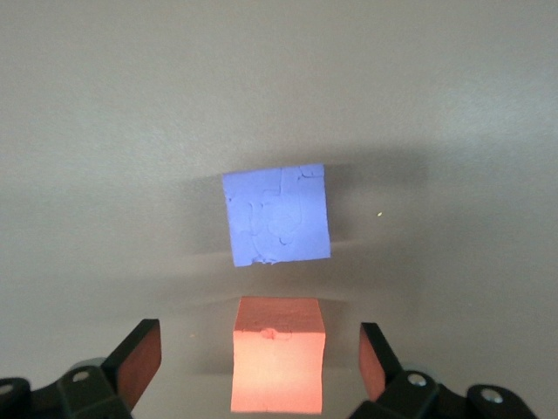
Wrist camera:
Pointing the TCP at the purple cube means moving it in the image up.
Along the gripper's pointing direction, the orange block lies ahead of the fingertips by 5.7 centimetres.
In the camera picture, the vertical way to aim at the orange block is down.
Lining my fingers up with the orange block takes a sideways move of 0.8 centimetres right.
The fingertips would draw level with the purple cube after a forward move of 4.8 centimetres.
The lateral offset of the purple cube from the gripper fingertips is 0.7 centimetres right.
